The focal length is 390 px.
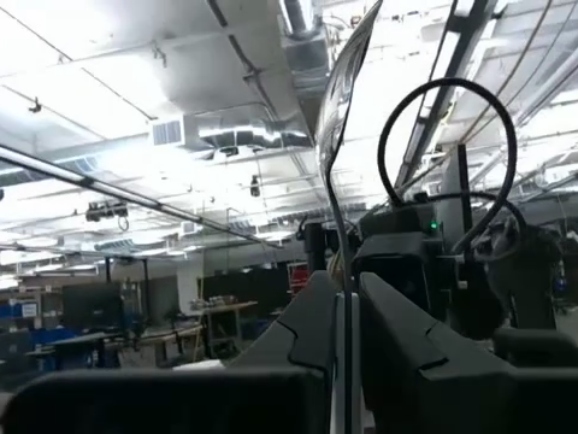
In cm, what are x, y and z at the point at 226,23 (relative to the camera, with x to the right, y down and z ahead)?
(-44.5, -139.8, 284.7)

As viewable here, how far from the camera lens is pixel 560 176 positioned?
5.27m

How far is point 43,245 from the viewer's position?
204.84 inches

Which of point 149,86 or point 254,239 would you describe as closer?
point 149,86

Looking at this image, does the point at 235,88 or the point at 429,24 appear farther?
the point at 235,88

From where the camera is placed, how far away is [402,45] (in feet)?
9.98

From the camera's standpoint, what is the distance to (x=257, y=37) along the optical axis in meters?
3.02

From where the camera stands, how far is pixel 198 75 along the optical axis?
132.15 inches

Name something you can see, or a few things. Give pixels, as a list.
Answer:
- spoon (340, 109)

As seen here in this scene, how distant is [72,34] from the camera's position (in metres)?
2.79

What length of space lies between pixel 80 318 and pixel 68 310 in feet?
0.45

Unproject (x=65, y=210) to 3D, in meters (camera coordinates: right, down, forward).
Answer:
(-2.895, -0.085, 5.193)

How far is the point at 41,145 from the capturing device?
401.1cm

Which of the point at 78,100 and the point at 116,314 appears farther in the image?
the point at 116,314

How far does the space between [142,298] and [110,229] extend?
103.2 centimetres

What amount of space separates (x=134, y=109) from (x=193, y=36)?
42.73 inches

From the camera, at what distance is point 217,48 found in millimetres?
3080

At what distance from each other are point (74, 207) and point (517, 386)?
19.371 ft
